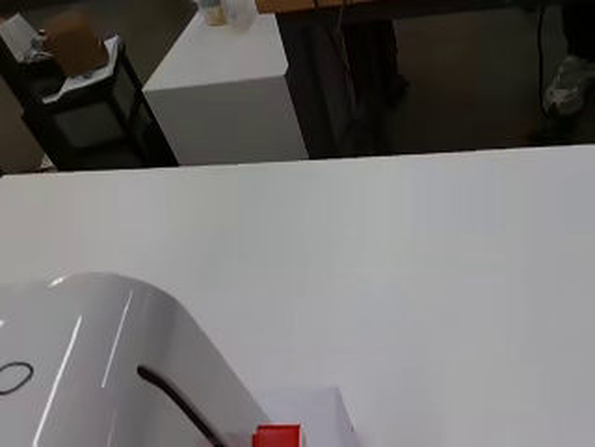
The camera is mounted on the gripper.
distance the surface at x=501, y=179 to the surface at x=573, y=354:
17.7 centimetres.
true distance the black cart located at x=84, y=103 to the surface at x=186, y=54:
54.7 centimetres.
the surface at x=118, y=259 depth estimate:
56.2 centimetres.
